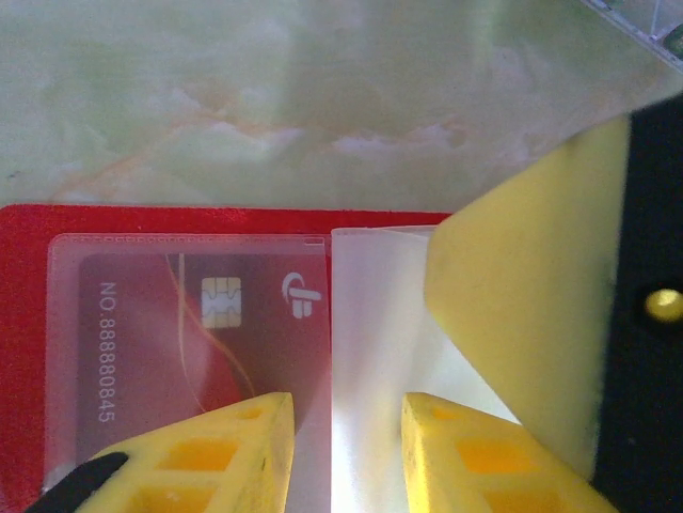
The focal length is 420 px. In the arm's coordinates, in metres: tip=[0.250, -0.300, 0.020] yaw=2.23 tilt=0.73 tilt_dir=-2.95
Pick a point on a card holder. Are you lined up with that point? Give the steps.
Card holder: at (24, 353)
Spot straight below the gripper: (346, 387)
Gap right in the picture ≈ -0.064 m
Gap up in the picture ≈ 0.008 m
Picture right, in the arm's axes = (cos(yaw), sin(yaw)) = (cos(2.23), sin(2.23)) = (-0.612, 0.790)
Picture up, in the arm's axes = (-sin(yaw), cos(yaw)) = (-0.790, -0.612)
Move = gap right × picture right + gap up × picture up = -0.064 × (-0.612, 0.790) + 0.008 × (-0.790, -0.612) = (0.033, -0.055) m
Target = tip + move = (0.250, -0.300) + (0.033, -0.055) = (0.283, -0.355) m
Distance to move = √(0.033² + (-0.055)²) = 0.064 m
Lined up (within 0.02 m)? 0.064 ≥ 0.02, so no
